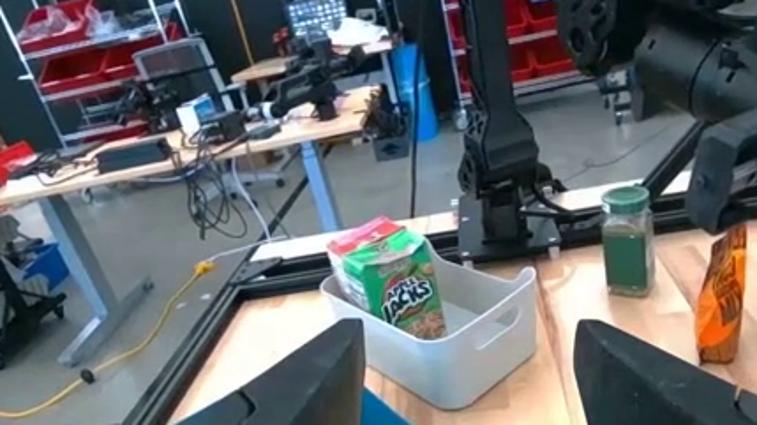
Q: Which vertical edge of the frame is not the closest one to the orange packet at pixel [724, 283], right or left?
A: Left
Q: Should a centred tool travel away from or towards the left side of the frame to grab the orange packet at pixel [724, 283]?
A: Away from
